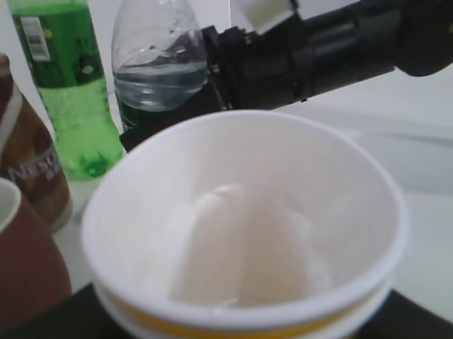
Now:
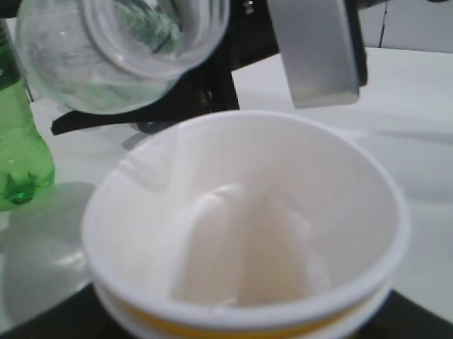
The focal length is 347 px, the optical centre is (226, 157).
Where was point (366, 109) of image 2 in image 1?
[395, 117]
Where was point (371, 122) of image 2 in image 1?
[398, 128]
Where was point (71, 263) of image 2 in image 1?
hidden
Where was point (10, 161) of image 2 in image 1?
[90, 141]
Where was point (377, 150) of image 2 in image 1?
[401, 152]
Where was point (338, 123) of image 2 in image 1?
[367, 128]
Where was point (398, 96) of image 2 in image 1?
[427, 107]
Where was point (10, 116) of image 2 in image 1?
[94, 105]
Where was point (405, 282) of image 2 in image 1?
[412, 256]
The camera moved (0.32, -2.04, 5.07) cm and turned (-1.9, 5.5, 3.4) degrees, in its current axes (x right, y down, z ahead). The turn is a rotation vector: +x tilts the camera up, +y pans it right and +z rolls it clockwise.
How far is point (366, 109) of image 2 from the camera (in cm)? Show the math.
Match in image 1: (395, 117)
Lens distortion: small
Without the rotation = (395, 117) rotated by (1.9, -5.5, -3.4) degrees = (353, 98)
Disparity in x = 353 - 366 = -13 px
Pixels from centre = 353 - 226 = 127 px
Depth = (focal length × move right - pixels from centre × move ahead) / disparity = (347 × 0.32 - 127 × 5.07) / (-13) = (111.04 - 643.89) / (-13) = -532.85 / (-13) = 41.0 cm
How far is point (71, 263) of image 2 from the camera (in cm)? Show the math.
Match in image 1: hidden, so can't triangulate
Depth by eye ≈ 22.4 cm
